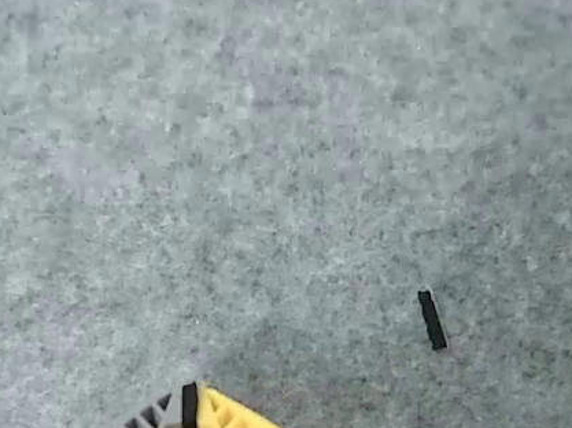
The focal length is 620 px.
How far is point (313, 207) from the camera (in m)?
0.135
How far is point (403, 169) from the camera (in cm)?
13.4
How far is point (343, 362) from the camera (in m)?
0.132
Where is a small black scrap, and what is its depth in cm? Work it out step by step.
Position in the image: (431, 320)
Edge pixels: (423, 288), (441, 348)
Apparent size = √((441 - 423)² + (348 - 288)²) = 63 px
Real size ≈ 1.3 cm
Distance = focal length · real size / apparent size = 620 · 1.3 / 63 = 12.8 cm
